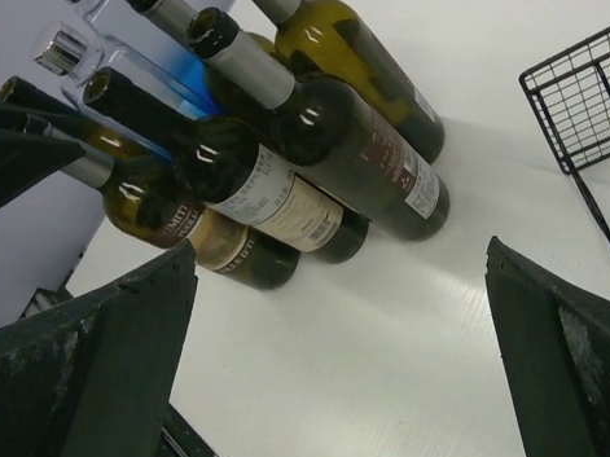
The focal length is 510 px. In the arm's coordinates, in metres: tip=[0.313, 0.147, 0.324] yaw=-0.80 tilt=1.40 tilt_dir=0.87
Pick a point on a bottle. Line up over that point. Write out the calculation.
Bottle: pixel (321, 34)
Spot straight below the gripper: (555, 384)
Gap right in the image ≈ -0.084 m
Gap up in the image ≈ 0.225 m
Image right, in the arm's axes = (cos(yaw), sin(yaw)) = (cos(-0.80), sin(-0.80)) = (0.697, -0.717)
Image up, in the arm's axes = (-sin(yaw), cos(yaw)) = (0.717, 0.697)
Move = gap right × image right + gap up × image up = -0.084 × (0.697, -0.717) + 0.225 × (0.717, 0.697) = (0.103, 0.217) m
Target = tip + move = (0.313, 0.147) + (0.103, 0.217) = (0.416, 0.364) m
Length of the move = √(0.103² + 0.217²) = 0.240 m
Lined up already (within 0.02 m)? 0.240 ≥ 0.02, so no
